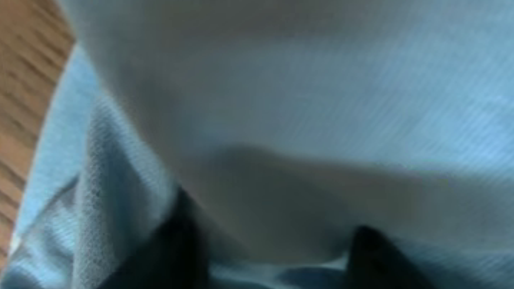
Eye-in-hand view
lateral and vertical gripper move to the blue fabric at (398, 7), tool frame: 2.6cm right, 4.4cm up
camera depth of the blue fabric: 9.3cm
